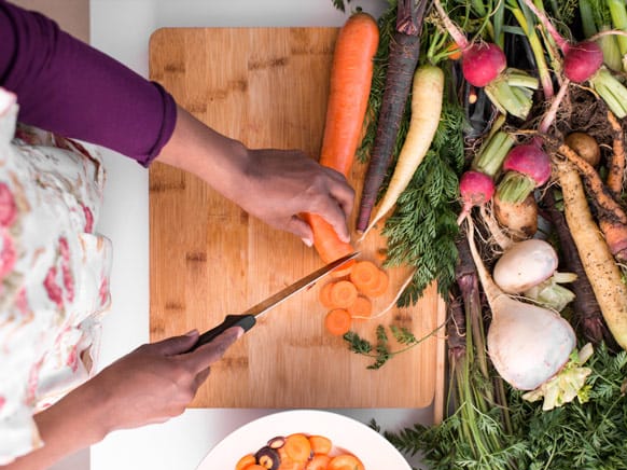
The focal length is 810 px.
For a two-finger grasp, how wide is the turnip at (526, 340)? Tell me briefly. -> The true width of the turnip at (526, 340) is 7.6 cm.
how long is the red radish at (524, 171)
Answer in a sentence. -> The maximum extent of the red radish at (524, 171) is roughly 6.2 cm.
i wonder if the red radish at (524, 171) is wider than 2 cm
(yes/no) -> Yes.
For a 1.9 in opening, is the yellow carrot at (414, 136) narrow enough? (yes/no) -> Yes.
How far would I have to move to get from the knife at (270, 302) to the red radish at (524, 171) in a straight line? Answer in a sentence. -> A string stretched from the knife at (270, 302) to the red radish at (524, 171) would measure 26.0 cm.
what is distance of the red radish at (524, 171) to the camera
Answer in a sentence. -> The camera sees the red radish at (524, 171) at a depth of 74.9 cm.
